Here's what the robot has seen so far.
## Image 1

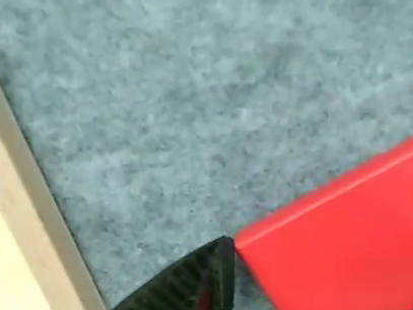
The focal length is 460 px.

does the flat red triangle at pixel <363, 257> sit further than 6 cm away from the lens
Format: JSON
{"estimate": true}
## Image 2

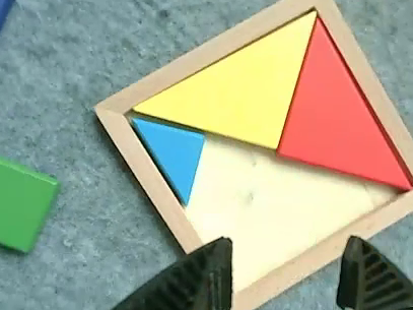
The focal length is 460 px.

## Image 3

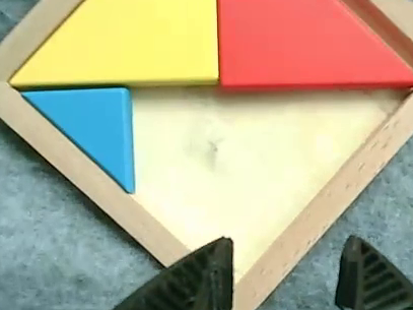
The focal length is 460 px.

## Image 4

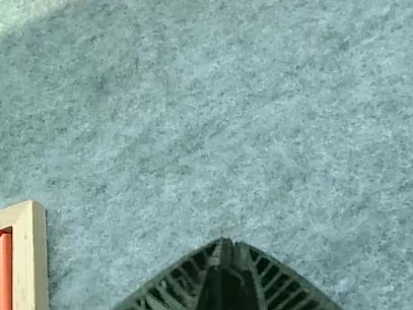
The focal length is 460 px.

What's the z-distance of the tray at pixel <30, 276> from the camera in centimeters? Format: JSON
{"estimate_cm": 18.5}
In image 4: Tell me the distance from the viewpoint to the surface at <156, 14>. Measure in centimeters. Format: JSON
{"estimate_cm": 23.9}
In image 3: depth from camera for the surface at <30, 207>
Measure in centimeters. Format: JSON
{"estimate_cm": 16.4}
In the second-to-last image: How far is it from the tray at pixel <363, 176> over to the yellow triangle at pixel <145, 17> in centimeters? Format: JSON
{"estimate_cm": 9.1}
